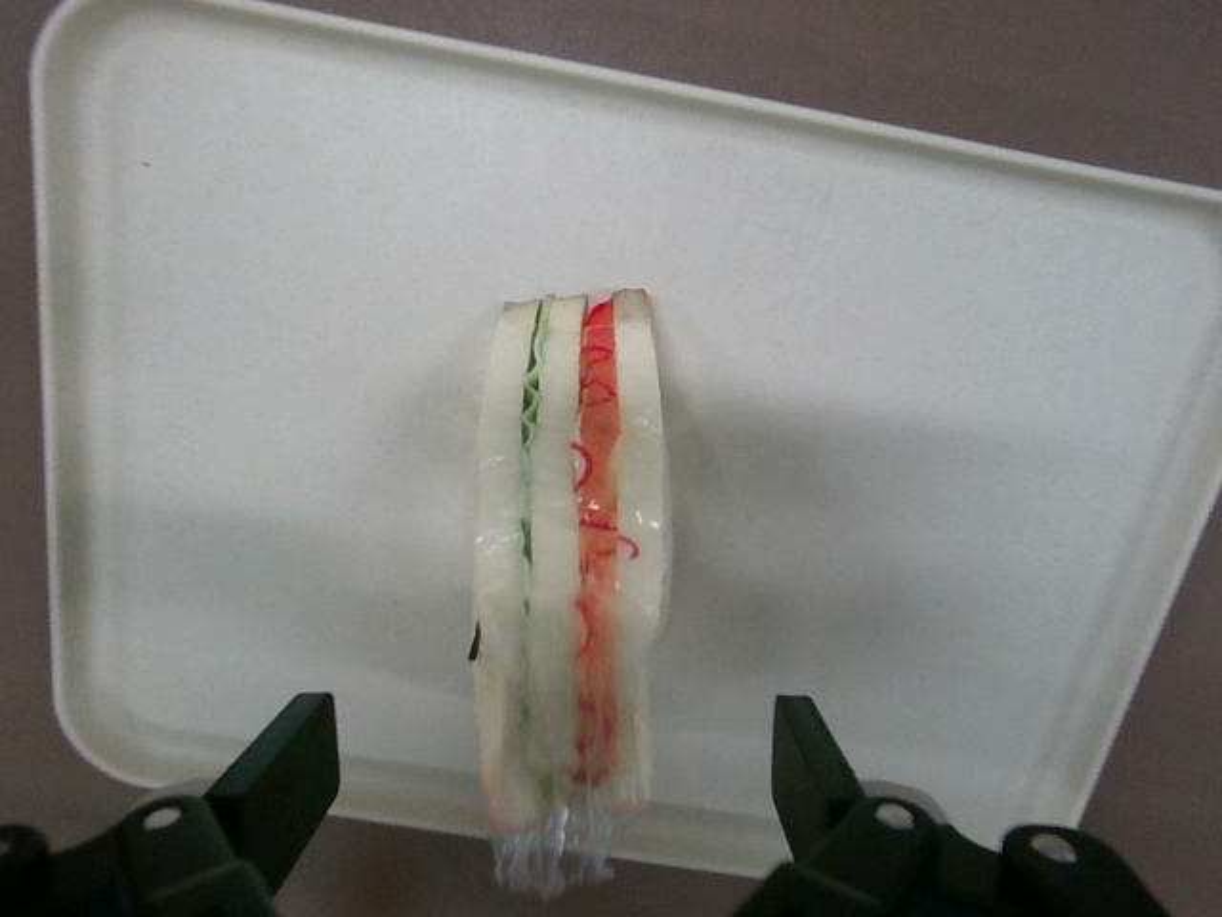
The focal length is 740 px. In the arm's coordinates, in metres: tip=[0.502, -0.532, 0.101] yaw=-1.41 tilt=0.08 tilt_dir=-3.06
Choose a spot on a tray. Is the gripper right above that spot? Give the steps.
Tray: at (917, 383)
Where the gripper would land: (567, 660)
Error right in the picture ≈ 0.112 m
Error up in the picture ≈ 0.057 m
Picture right, in the arm's axes = (cos(yaw), sin(yaw)) = (cos(-1.41), sin(-1.41)) = (0.160, -0.987)
Picture up, in the arm's axes = (-sin(yaw), cos(yaw)) = (0.987, 0.160)
Move = error right · picture right + error up · picture up = 0.112 · (0.160, -0.987) + 0.057 · (0.987, 0.160) = (0.074, -0.101) m
Target = tip + move = (0.502, -0.532) + (0.074, -0.101) = (0.576, -0.633) m
Length of the move = √(0.074² + (-0.101)²) = 0.125 m
Lined up (within 0.02 m)? 0.125 ≥ 0.02, so no
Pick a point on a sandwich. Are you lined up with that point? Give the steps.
Sandwich: at (571, 574)
Where the gripper would land: (567, 660)
Error right in the picture ≈ 0.001 m
Error up in the picture ≈ 0.021 m
Picture right, in the arm's axes = (cos(yaw), sin(yaw)) = (cos(-1.41), sin(-1.41)) = (0.160, -0.987)
Picture up, in the arm's axes = (-sin(yaw), cos(yaw)) = (0.987, 0.160)
Move = error right · picture right + error up · picture up = 0.001 · (0.160, -0.987) + 0.021 · (0.987, 0.160) = (0.021, 0.002) m
Target = tip + move = (0.502, -0.532) + (0.021, 0.002) = (0.523, -0.530) m
Length of the move = √(0.021² + 0.002²) = 0.021 m
Lined up (within 0.02 m)? 0.021 ≥ 0.02, so no
